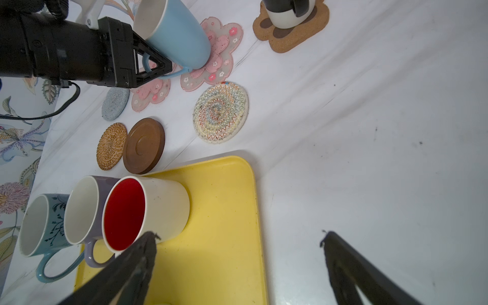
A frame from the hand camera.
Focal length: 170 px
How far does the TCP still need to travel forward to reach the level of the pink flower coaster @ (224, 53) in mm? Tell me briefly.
Close to 293 millimeters.
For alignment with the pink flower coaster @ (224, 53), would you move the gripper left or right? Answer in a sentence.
The answer is left.
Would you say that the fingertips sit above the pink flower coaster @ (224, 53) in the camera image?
No.
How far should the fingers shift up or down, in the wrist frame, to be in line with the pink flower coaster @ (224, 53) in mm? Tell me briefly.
Target offset 85 millimeters up.
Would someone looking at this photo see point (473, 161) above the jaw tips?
Yes.
